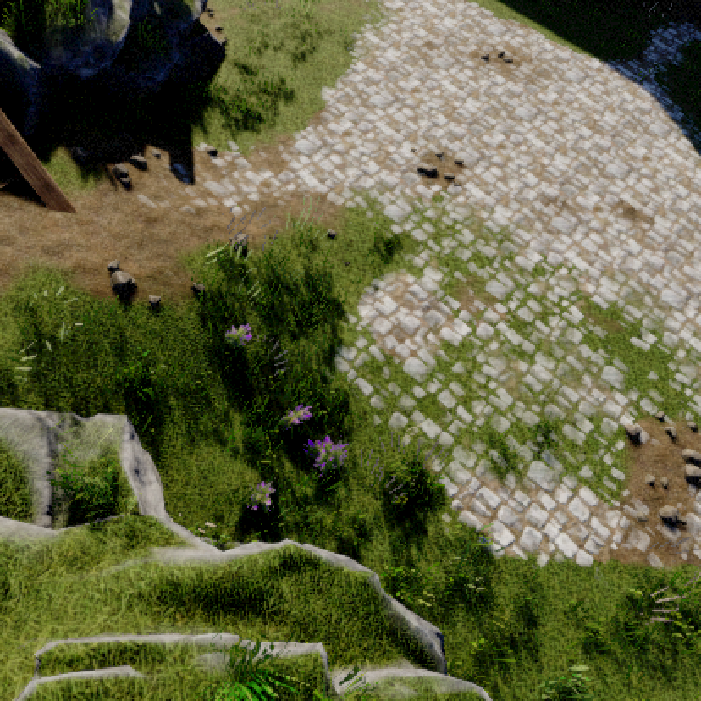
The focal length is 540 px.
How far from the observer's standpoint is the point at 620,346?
11392mm

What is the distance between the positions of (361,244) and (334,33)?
7820 millimetres

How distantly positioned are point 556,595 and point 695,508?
3.14 meters

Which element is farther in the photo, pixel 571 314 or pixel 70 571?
pixel 571 314

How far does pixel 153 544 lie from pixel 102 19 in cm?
926

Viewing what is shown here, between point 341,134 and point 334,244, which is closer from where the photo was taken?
point 334,244

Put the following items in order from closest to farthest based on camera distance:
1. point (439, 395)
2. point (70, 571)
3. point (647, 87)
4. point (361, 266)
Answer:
point (70, 571), point (439, 395), point (361, 266), point (647, 87)

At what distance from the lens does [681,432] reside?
1060cm

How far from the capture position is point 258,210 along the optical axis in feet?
37.0

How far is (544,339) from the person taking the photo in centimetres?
1113

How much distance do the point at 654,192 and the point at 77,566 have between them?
1478 cm

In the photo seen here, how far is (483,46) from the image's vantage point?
1625 cm

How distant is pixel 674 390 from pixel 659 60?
12.8 metres

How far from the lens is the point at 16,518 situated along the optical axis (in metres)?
5.82

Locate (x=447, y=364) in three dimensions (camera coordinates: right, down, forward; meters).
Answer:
(1.77, 0.26, 10.39)

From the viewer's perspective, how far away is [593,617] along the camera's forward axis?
8.56m

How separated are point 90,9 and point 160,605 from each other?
10017 mm

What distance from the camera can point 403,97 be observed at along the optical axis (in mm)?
14370

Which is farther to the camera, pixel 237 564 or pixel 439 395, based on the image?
pixel 439 395

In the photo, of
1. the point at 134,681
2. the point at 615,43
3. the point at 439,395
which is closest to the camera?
the point at 134,681

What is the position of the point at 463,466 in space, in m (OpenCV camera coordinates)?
(1.86, 1.96, 9.41)

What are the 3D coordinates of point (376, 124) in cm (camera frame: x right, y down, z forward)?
(59, -565, 1362)

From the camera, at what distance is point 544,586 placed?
28.4 feet
